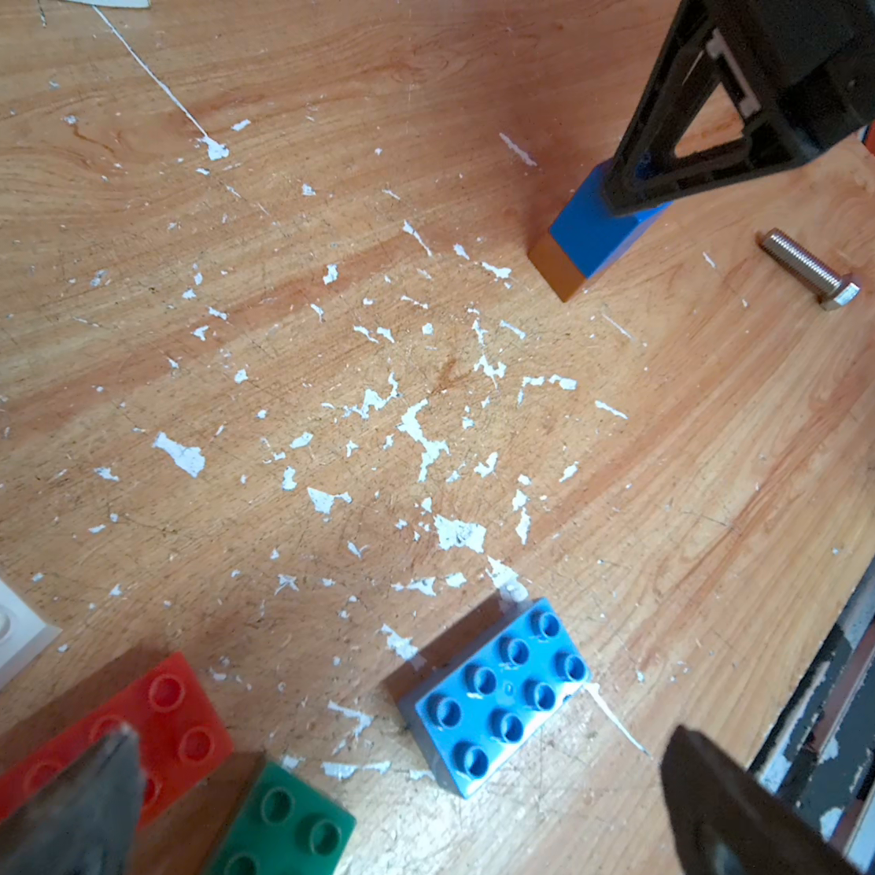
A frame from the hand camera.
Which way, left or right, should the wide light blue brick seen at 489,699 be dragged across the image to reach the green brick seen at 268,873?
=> left
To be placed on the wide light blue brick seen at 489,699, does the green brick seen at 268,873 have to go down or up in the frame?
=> up
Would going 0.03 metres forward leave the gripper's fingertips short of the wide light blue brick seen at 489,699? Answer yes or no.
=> yes
